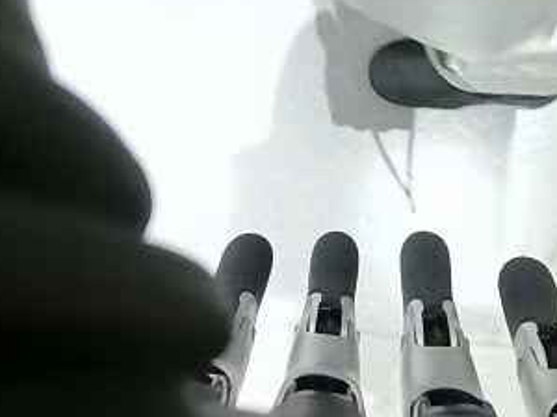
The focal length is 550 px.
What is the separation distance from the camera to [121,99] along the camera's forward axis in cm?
58.2

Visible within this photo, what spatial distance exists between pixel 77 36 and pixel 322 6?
248mm

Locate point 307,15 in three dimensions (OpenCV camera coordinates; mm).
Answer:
(30, -190, 560)

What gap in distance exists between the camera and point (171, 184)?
577mm

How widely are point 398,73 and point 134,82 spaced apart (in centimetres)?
26.4

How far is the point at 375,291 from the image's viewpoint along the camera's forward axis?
1.811 ft

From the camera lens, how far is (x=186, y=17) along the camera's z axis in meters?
0.58

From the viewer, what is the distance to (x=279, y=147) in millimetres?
567

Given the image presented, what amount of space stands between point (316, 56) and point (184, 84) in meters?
0.14

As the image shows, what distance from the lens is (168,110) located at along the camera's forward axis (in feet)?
1.90

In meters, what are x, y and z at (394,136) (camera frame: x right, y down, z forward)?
(0.117, -0.072, 0.547)

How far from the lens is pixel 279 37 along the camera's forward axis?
1.852 ft

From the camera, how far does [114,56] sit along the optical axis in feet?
1.92

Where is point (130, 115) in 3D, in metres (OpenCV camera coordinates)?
(-0.147, -0.092, 0.581)

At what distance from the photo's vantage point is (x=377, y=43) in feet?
1.80

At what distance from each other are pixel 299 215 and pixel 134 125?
0.624ft
